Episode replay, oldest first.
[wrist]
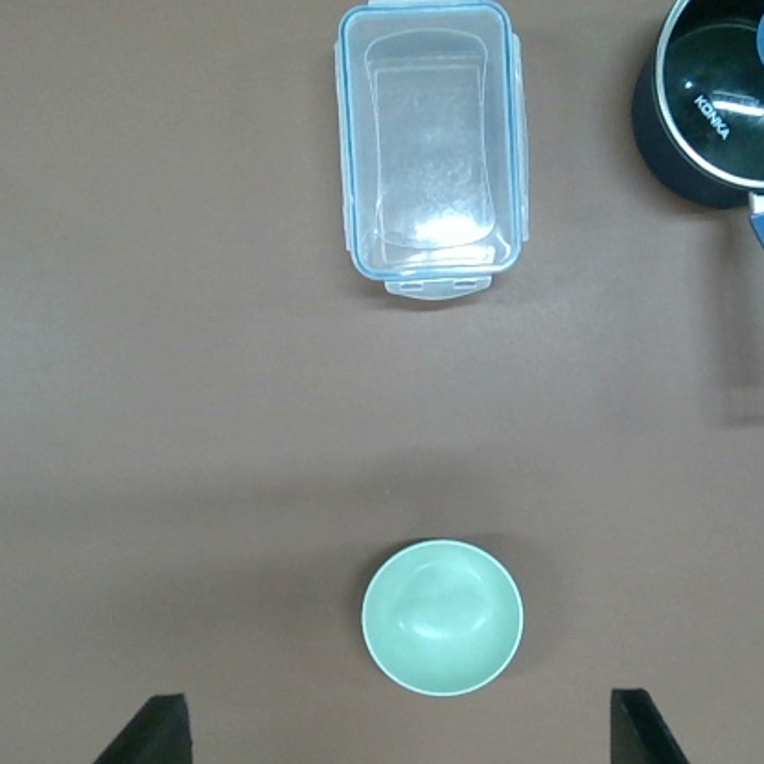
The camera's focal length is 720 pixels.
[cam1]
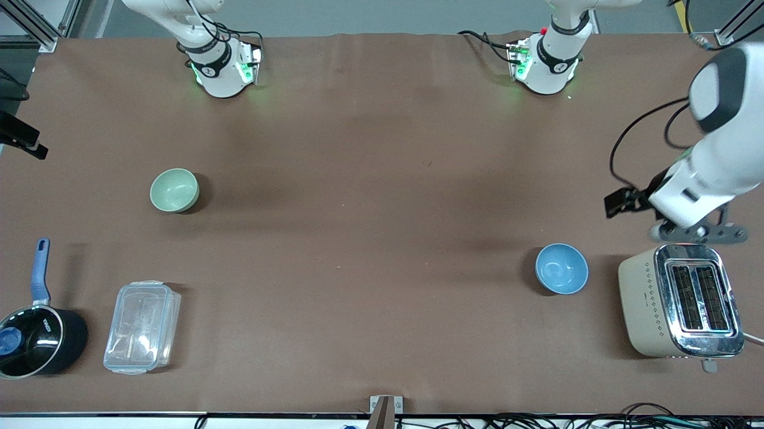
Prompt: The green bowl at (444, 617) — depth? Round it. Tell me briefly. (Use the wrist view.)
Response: Maybe 0.63 m.

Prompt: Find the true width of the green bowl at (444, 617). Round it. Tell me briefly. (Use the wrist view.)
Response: Roughly 0.14 m.

